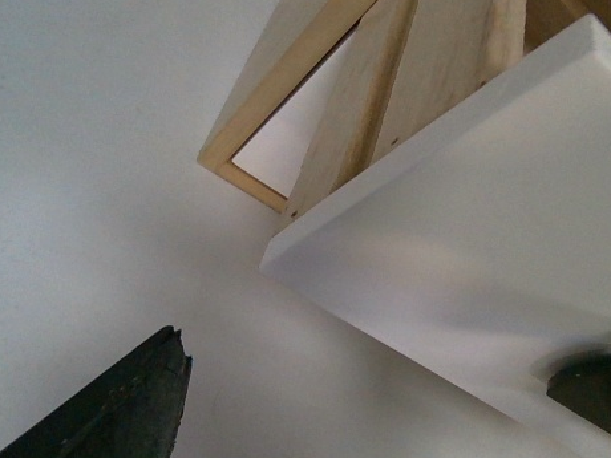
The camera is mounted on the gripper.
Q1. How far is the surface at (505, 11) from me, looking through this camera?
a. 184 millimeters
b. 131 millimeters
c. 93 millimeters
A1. c

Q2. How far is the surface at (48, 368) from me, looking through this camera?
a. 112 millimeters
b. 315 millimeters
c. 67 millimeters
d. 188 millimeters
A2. d

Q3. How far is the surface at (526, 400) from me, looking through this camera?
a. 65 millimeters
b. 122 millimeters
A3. b

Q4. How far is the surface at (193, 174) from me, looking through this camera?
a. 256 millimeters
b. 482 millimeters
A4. a

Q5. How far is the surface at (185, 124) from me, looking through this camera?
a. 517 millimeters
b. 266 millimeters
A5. b

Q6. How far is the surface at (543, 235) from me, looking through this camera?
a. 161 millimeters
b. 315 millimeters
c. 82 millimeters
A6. c

